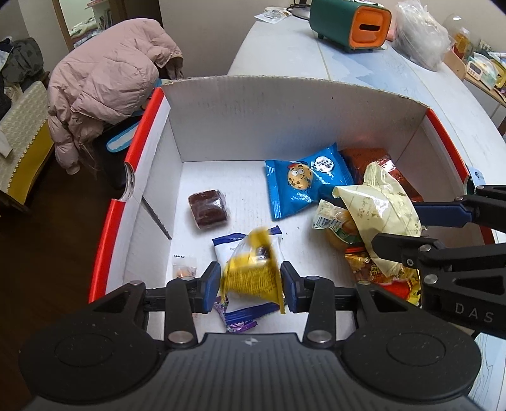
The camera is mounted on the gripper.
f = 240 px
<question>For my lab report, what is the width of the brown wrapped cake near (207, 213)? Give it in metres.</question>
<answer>About 0.031 metres.</answer>
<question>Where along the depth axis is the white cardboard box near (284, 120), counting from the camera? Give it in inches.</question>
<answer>Approximately 8.7 inches.</answer>
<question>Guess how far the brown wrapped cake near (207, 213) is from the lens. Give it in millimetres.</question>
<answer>210 millimetres, roughly.</answer>
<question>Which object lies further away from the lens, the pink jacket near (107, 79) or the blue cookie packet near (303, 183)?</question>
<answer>It would be the pink jacket.</answer>
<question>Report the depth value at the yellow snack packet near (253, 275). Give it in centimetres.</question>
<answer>Close to 13.9 centimetres.</answer>
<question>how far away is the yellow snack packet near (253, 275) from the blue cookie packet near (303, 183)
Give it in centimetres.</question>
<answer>About 11.9 centimetres apart.</answer>
